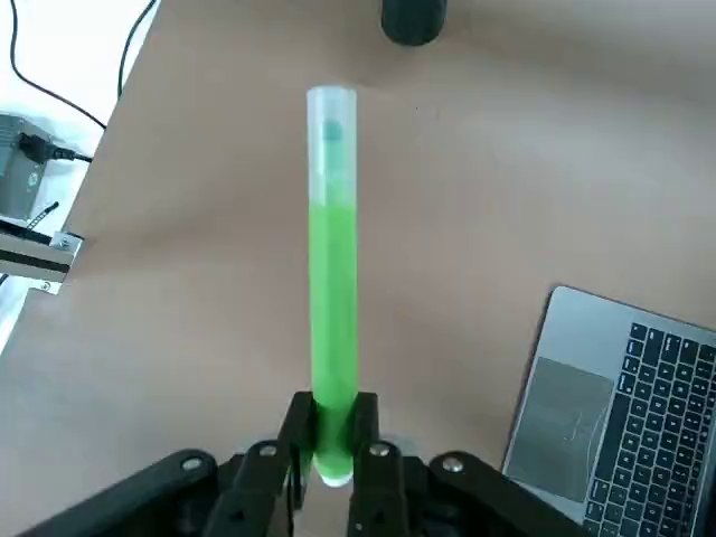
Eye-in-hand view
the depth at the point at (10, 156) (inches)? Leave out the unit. 21.1
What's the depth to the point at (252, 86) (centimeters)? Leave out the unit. 56.6
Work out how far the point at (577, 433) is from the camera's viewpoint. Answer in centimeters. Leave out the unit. 47.0
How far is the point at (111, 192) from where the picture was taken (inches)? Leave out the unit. 22.0
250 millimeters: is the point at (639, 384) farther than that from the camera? yes
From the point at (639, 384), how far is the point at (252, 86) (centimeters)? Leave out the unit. 58.6
